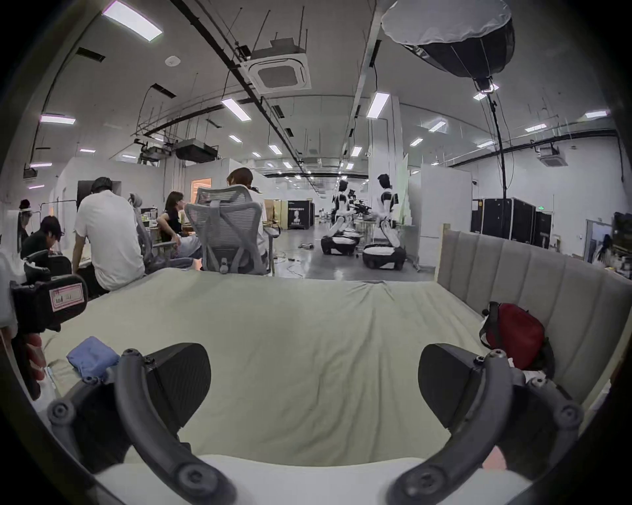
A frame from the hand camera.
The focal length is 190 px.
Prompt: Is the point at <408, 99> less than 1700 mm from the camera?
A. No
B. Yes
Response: A. No

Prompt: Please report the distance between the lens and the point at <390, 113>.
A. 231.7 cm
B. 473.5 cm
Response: B. 473.5 cm

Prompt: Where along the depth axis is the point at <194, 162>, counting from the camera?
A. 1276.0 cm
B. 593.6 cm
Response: B. 593.6 cm

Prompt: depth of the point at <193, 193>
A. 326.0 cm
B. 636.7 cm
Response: B. 636.7 cm

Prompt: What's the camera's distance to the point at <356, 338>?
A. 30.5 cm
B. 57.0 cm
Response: B. 57.0 cm

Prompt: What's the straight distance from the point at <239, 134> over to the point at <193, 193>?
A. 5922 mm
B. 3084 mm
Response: B. 3084 mm

